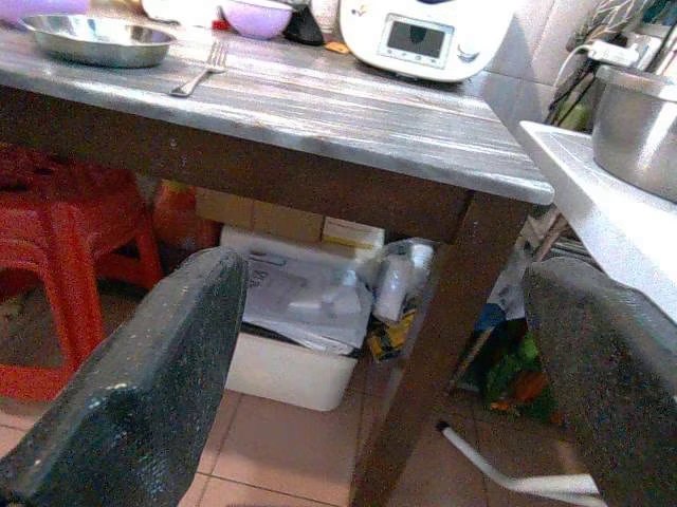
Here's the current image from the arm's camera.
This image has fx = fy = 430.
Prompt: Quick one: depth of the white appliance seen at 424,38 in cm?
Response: approx. 72.1 centimeters

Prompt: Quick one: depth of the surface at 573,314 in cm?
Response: approx. 8.0 centimeters

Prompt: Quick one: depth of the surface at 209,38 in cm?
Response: approx. 74.3 centimeters

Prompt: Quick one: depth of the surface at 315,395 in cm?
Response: approx. 94.2 centimeters

